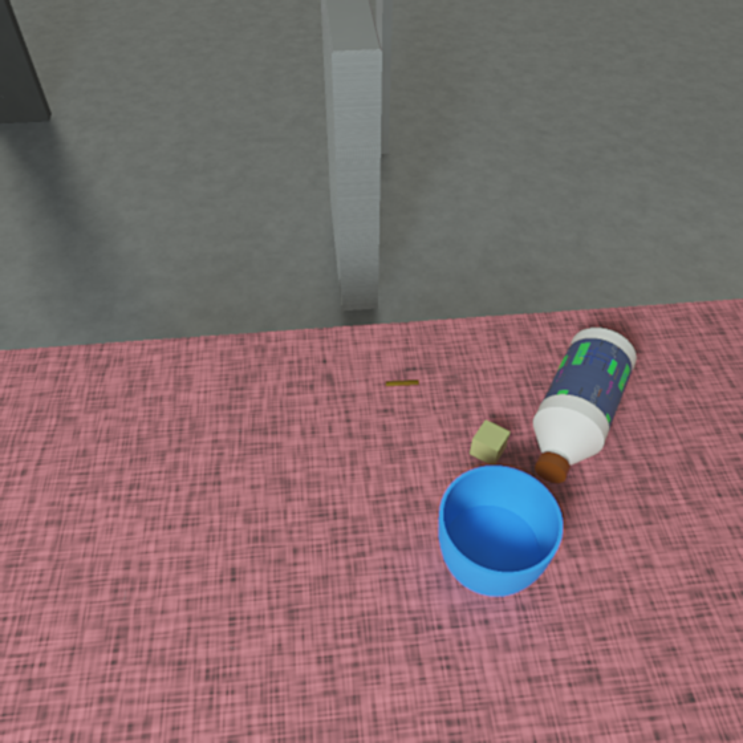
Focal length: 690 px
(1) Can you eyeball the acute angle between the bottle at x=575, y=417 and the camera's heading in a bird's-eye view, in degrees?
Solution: 28
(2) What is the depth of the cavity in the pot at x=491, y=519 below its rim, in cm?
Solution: 5.4
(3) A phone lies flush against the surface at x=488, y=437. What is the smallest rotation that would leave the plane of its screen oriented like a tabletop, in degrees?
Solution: 1
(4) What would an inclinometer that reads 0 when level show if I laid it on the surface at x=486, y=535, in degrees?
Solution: 0
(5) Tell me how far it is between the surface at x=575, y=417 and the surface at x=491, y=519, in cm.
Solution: 12.3
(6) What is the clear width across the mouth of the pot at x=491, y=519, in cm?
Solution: 9.7
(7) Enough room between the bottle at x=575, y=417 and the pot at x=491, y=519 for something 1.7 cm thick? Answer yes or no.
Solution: Yes.
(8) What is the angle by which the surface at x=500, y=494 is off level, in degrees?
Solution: 81
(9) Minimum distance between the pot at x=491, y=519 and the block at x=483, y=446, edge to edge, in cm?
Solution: 3.9
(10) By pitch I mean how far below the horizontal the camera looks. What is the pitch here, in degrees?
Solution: 49
